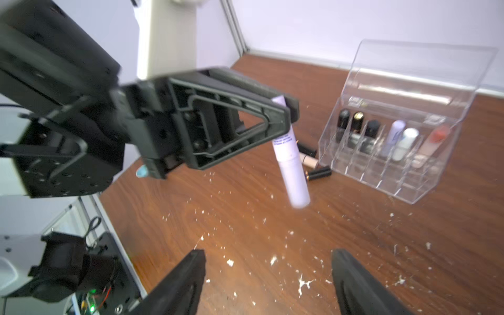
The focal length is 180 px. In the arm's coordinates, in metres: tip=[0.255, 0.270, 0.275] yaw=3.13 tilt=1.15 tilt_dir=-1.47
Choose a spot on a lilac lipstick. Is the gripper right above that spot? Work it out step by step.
Lilac lipstick: at (293, 168)
Where the gripper would land: (300, 294)
Offset right in the image ≈ 0.022 m, after correcting for the viewing angle (in raw pixels, the point is left of the landing spot)
Offset up in the image ≈ 0.062 m
Image right, in the arm's axes = (cos(yaw), sin(yaw)) = (cos(3.13), sin(3.13)) = (-1.000, 0.012)
Image up, in the arm's axes = (-sin(yaw), cos(yaw)) = (-0.012, -1.000)
Move = offset right × image right + offset up × image up = 0.022 × (-1.000, 0.012) + 0.062 × (-0.012, -1.000) = (-0.023, -0.062) m
New position = tip + move = (0.255, 0.270) + (-0.023, -0.062) = (0.232, 0.208) m
Distance to move = √((-0.023)² + (-0.062)²) = 0.066 m
Lined up (within 0.02 m)? 0.066 ≥ 0.02, so no
